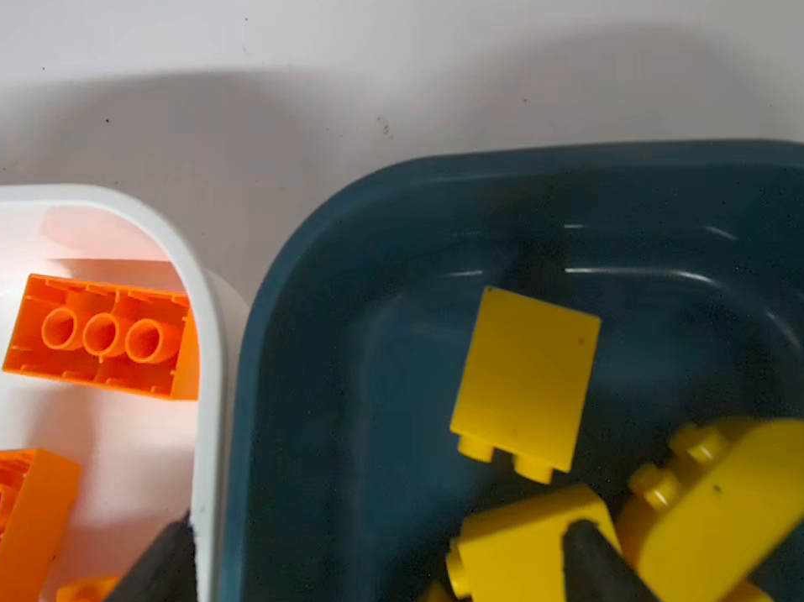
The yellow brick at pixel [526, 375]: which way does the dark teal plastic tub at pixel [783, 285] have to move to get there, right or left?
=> left
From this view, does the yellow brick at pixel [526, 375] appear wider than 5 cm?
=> No.
